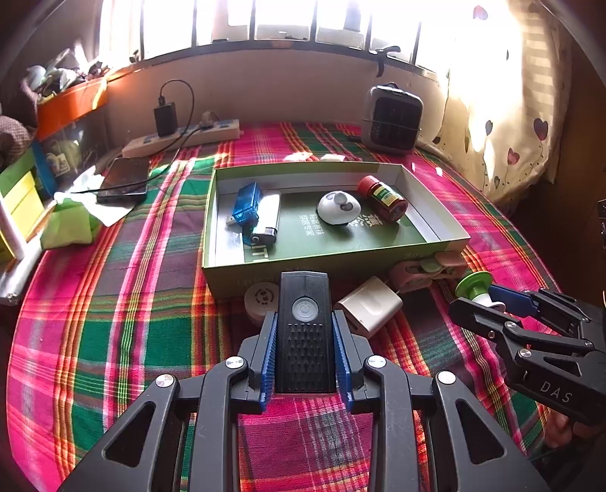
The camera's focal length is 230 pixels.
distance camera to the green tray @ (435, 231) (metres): 0.241
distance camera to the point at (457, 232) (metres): 0.207
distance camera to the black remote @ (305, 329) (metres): 0.106
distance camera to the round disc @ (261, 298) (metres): 0.150
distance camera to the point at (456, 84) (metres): 0.396
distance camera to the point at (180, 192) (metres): 0.255
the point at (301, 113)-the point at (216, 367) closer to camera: point at (216, 367)
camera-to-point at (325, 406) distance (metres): 0.121
